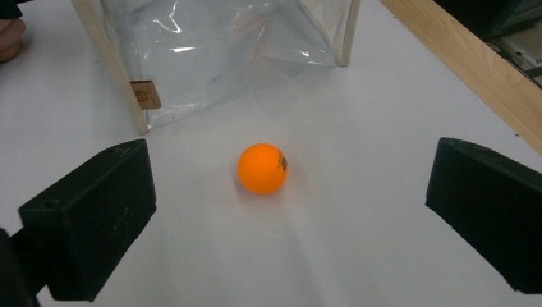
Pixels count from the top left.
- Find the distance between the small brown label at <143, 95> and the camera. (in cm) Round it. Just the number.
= 23
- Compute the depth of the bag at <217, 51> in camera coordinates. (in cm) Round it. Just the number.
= 32
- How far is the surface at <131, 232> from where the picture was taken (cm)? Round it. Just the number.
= 7
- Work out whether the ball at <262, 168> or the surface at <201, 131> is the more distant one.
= surface at <201, 131>
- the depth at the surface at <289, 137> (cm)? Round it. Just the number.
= 26
